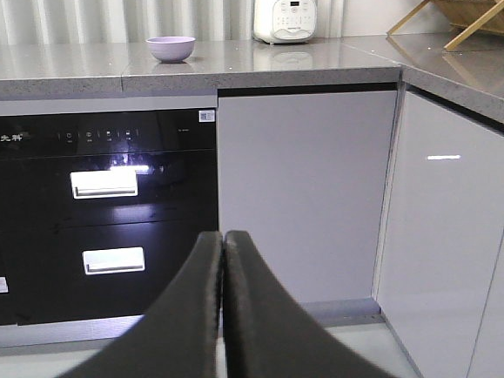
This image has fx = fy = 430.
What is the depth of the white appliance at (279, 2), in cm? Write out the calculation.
Real size ≈ 20.5 cm
Opposite edges: (254, 2), (316, 2)
Size in the image = 316 - 254 = 62 px
Depth = focal length * real size / size in the image = 430 * 20.5 / 62 = 142.2 cm
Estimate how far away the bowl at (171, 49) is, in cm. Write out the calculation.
Real size ≈ 11.4 cm
Opposite edges: (149, 49), (192, 49)
Size in the image = 192 - 149 = 43 px
Depth = focal length * real size / size in the image = 430 * 11.4 / 43 = 114.0 cm
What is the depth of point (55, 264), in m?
1.191
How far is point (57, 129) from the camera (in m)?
1.054
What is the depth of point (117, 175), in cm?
111.3
